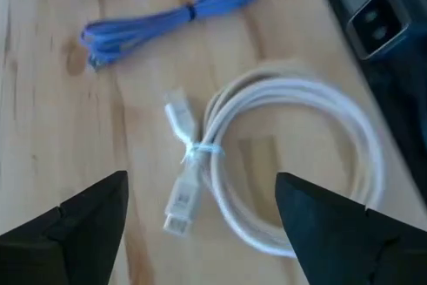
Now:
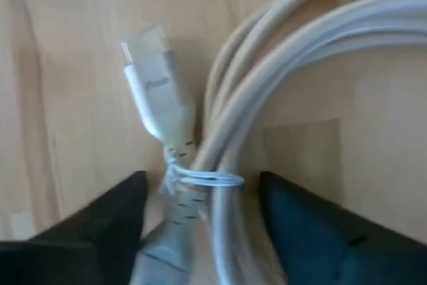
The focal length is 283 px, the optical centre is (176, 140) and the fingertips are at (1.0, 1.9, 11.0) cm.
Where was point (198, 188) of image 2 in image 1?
[204, 152]
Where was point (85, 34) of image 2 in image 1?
[146, 95]
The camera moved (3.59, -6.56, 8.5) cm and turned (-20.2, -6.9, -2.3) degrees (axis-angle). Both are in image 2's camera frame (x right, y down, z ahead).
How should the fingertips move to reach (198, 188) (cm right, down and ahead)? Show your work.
Same point in image 1: (204, 152)
Lens distortion: small
Without the rotation = (204, 152) rotated by (20.2, 6.9, 2.3) degrees = (243, 50)
Disparity in y = 50 − 188 = -138 px
Pixels from centre = 50 − 140 = -90 px
Depth = (focal length × move down − pixels from centre × move ahead) / disparity = (283 × (-6.56) − (-90) × 8.5) / (-138) = (-1856.48 − (-765)) / (-138) = -1091.48 / (-138) = 7.9 cm
Right of the camera = (x − centre x) × depth / focal length = (198 − 176) × 7.9 / 283 = 0.6 cm
Down from the camera = (y − centre y) × depth / focal length = (188 − 140) × 7.9 / 283 = 1.3 cm
From the fingertips = (right, down, depth) − fingertips = (0.6, 1.3, 7.9) − (1.0, 1.9, 11.0) = (-0.4, -0.6, -3.1) cm
Between the fingers? maybe
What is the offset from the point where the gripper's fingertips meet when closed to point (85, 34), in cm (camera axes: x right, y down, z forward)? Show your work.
Same point in image 1: (146, 95)
Lens distortion: small
Without the rotation = (146, 95) rotated by (20.2, 6.9, 2.3) degrees = (183, -19)
Disparity in x = 183 − 85 = 98 px
Pixels from centre = 183 − 176 = 7 px
Depth = (focal length × move right − pixels from centre × move ahead) / disparity = (283 × 3.59 − 7 × 8.5) / 98 = (1015.97 − 59.5) / 98 = 956.47 / 98 = 9.8 cm
Right of the camera = (x − centre x) × depth / focal length = (85 − 176) × 9.8 / 283 = -3.2 cm
Down from the camera = (y − centre y) × depth / focal length = (34 − 140) × 9.8 / 283 = -3.7 cm
From the fingertips = (right, down, depth) − fingertips = (-3.2, -3.7, 9.8) − (1.0, 1.9, 11.0) = (-4.2, -5.6, -1.2) cm
Between the fingers? no
